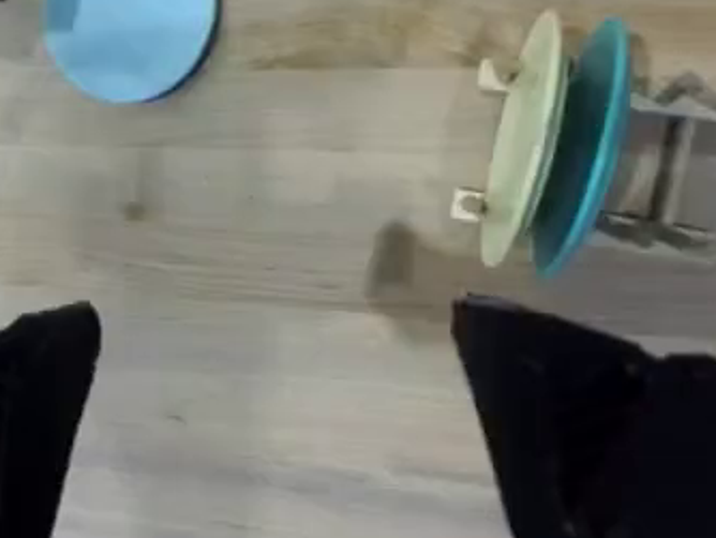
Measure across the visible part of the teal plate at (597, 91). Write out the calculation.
Real size ≈ 10.1 cm
Opposite edges: (554, 274), (619, 23)
Size in pixels = √((619 − 554)² + (274 − 23)²) = 259 px
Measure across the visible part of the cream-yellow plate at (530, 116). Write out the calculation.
Real size ≈ 10.4 cm
Opposite edges: (497, 265), (555, 14)
Size in pixels = √((555 − 497)² + (265 − 14)²) = 258 px
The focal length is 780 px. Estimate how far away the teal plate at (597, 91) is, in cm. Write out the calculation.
Distance = focal length × real size ÷ size in pixels = 780 × 10.1 ÷ 259 = 30.4 cm
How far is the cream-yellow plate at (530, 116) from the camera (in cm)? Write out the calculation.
Distance = focal length × real size ÷ size in pixels = 780 × 10.4 ÷ 258 = 31.4 cm
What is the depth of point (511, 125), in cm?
37.7
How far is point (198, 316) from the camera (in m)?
0.476
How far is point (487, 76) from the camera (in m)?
0.398
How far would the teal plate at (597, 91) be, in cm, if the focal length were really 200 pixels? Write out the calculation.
Distance = focal length × real size ÷ size in pixels = 200 × 10.1 ÷ 259 = 7.8 cm
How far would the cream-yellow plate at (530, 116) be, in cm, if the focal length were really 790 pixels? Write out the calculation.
Distance = focal length × real size ÷ size in pixels = 790 × 10.4 ÷ 258 = 31.8 cm
